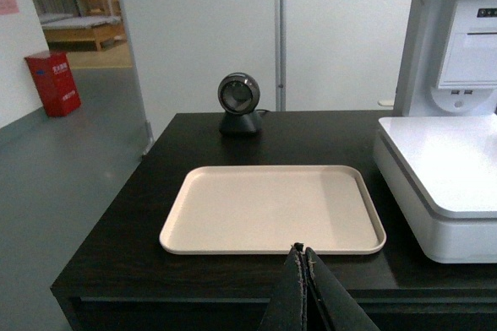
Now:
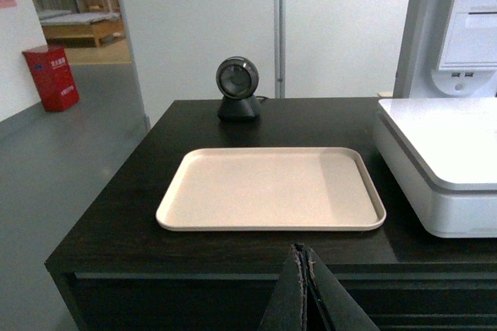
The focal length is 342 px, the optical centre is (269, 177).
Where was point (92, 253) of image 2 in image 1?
[97, 278]
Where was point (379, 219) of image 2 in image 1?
[379, 242]
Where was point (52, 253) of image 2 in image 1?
[58, 277]
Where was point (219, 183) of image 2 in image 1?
[221, 203]
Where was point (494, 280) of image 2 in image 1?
[493, 306]
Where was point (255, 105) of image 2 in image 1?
[256, 120]
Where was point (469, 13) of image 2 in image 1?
[468, 33]
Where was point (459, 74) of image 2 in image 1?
[458, 92]
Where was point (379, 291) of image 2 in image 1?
[379, 316]
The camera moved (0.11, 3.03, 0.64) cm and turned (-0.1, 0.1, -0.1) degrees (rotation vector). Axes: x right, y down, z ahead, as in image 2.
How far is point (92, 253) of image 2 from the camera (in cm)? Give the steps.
Same point in image 1: (97, 278)
Lens distortion: small
With the camera's turn undone = (97, 278) rotated by (0.1, -0.1, 0.1) degrees = (96, 277)
Shift in y = 277 - 253 = 24 px
Pixels from centre = 277 - 177 = 100 px
Depth = (focal length * move down - pixels from centre * move ahead) / shift = (342 * 3.03 - 100 * 0.64) / 24 = (1036.26 - 64) / 24 = 972.26 / 24 = 40.5 cm
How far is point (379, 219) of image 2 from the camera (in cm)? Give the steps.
Same point in image 1: (379, 242)
Lens distortion: small
With the camera's turn undone = (379, 242) rotated by (0.1, -0.1, 0.1) degrees = (378, 242)
Shift in y = 242 - 219 = 23 px
Pixels from centre = 242 - 177 = 65 px
Depth = (focal length * move down - pixels from centre * move ahead) / shift = (342 * 3.03 - 65 * 0.64) / 23 = (1036.26 - 41.6) / 23 = 994.66 / 23 = 43.2 cm
